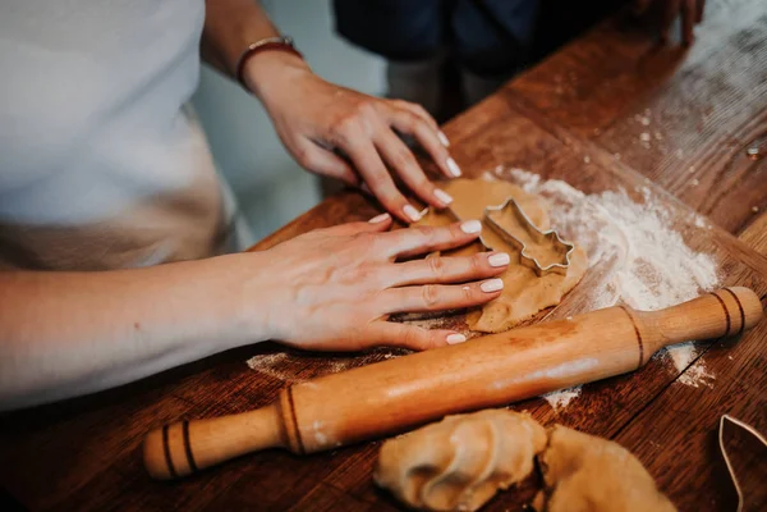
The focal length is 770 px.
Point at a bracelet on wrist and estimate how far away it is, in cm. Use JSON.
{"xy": [262, 48], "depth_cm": 62.3}
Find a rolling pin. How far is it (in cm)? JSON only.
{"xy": [450, 380], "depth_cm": 46.4}
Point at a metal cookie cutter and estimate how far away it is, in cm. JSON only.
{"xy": [533, 234], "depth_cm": 55.5}
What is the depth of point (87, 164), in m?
0.52
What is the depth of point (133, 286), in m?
0.47
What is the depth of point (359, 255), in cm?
52.6
